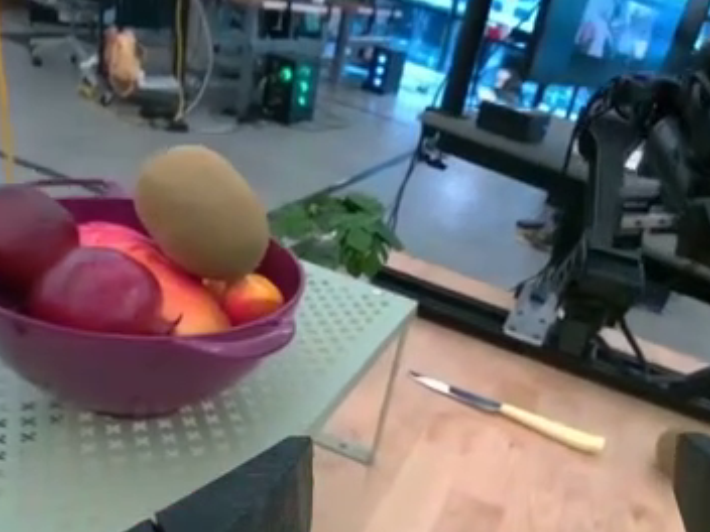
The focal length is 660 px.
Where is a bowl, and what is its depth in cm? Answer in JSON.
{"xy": [124, 375], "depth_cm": 25.2}
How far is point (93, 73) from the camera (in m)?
4.57
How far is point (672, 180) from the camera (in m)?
0.56
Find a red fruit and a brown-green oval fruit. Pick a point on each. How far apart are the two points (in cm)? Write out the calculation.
Red fruit: at (95, 295), depth ≈ 24.4 cm
Brown-green oval fruit: at (204, 216), depth ≈ 29.5 cm
Gap in the image plane ≈ 4.6 cm
Depth gap = 29.5 - 24.4 = 5.1 cm
Distance = √(gap in the image plane² + depth gap²) = √(4.6² + 5.1²) = 6.9 cm
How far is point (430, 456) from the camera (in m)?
0.59
